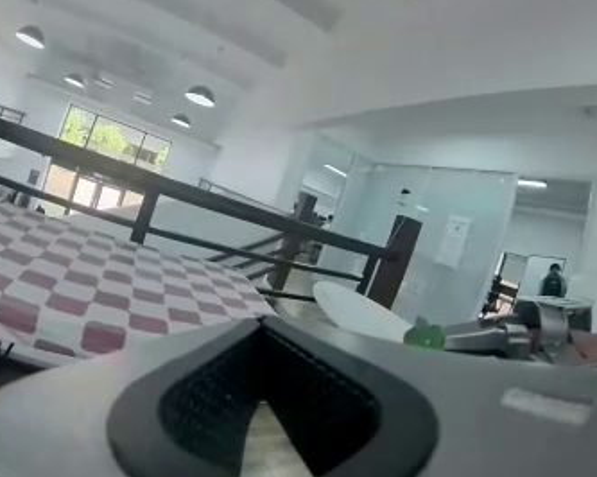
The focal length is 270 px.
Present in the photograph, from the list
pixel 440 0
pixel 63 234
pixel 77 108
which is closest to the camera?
pixel 63 234

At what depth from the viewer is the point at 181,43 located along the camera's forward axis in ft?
14.20

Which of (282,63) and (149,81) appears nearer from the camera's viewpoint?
(282,63)

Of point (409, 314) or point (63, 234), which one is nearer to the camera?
point (63, 234)

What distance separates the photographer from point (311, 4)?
121.04 inches

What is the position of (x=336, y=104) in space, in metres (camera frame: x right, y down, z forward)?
(0.488, -1.566, 3.005)

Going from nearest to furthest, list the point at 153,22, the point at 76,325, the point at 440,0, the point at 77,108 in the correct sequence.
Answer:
1. the point at 76,325
2. the point at 440,0
3. the point at 153,22
4. the point at 77,108

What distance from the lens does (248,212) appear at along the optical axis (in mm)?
1316

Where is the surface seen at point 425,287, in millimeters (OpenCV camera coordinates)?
(1869, 750, 3969)

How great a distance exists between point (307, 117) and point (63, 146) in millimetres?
3181

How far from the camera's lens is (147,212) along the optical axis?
3.538ft

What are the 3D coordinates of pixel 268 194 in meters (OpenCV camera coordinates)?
(-0.500, -0.730, 4.486)

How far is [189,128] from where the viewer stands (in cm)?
611.4

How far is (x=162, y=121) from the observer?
5814 mm

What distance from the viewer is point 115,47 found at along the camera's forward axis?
442.4 centimetres

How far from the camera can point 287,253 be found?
3.37 m

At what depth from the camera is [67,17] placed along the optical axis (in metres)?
3.25

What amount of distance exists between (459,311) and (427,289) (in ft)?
1.88

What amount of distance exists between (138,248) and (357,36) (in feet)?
11.49

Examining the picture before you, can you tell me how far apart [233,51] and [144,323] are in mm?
5518

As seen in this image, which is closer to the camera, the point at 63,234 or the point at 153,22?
the point at 63,234

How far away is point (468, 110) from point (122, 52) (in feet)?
22.89

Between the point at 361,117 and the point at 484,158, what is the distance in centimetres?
204.7
